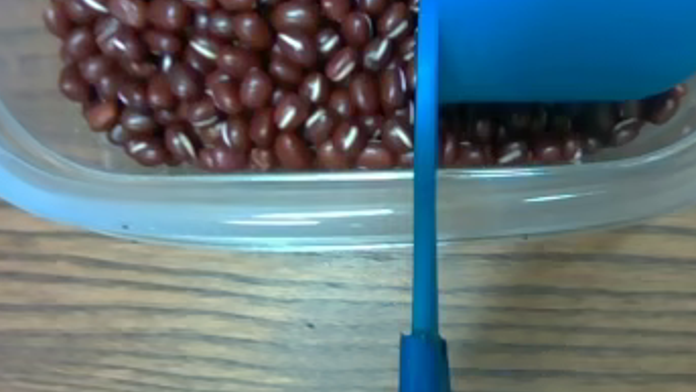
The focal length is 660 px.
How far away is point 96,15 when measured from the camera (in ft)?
0.46

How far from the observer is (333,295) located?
18.5 centimetres

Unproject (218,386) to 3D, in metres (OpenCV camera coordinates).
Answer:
(-0.037, 0.055, 0.192)

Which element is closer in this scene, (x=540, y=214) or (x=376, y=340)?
(x=540, y=214)

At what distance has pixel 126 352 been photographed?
0.645 ft

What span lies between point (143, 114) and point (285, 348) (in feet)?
0.26

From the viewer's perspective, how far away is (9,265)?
0.20 m

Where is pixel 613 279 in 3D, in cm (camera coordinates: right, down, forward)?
(7.2, 2.2, 17.0)

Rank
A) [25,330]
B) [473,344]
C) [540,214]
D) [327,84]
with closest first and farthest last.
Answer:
[540,214]
[327,84]
[473,344]
[25,330]

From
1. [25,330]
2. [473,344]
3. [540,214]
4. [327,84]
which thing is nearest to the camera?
[540,214]

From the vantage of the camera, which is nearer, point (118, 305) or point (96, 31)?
point (96, 31)

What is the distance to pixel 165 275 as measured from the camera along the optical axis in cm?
19.4

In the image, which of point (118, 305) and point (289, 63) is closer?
point (289, 63)

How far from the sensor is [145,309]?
0.20 metres

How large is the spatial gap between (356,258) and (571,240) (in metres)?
0.06

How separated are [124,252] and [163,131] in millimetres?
68

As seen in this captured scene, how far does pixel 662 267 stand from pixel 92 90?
5.64 inches

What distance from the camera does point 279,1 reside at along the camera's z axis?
0.416 ft

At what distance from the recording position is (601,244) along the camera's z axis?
17.0 centimetres

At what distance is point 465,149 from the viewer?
0.13 metres

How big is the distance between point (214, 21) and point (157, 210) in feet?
0.12

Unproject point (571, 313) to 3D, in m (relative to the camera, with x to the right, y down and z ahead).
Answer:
(0.061, 0.032, 0.172)
